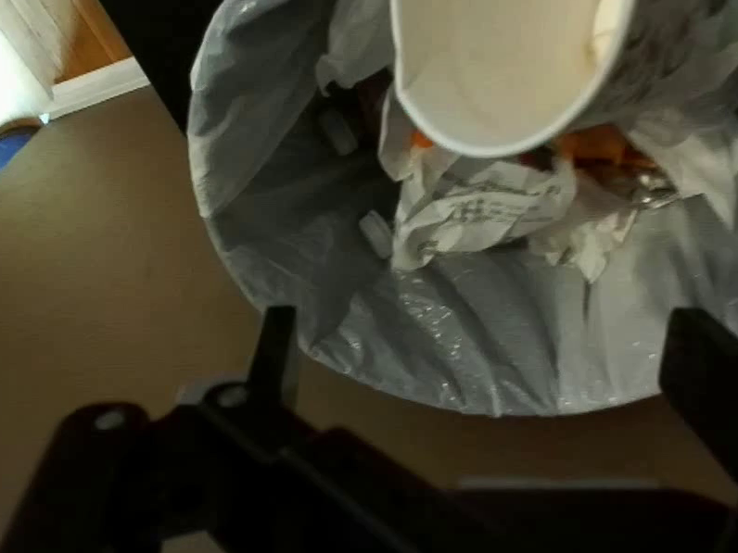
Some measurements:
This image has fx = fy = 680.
- Please report the distance between the lens and pixel 182,162. (in meters) Tell me briefly.
- Estimated at 0.947 m.
- Which has the larger distance to the camera, pixel 530,177 or pixel 377,285? Tell me briefly.
- Pixel 377,285.
- Please compare pixel 127,146 and pixel 22,348 and say which is nearer to the camera. Tell me briefly.
- Pixel 22,348 is closest.
- Taking 0.7 m as the threshold, is pixel 348,264 beyond it from the camera?
- no
- How far from the camera would you say pixel 206,504 is, in meters? Tell me briefly.
- Looks like 0.116 m.
- What's the length of the vector from pixel 206,504 to pixel 348,264, in meters? Tell me briefly.
- About 0.275 m, straight-line.
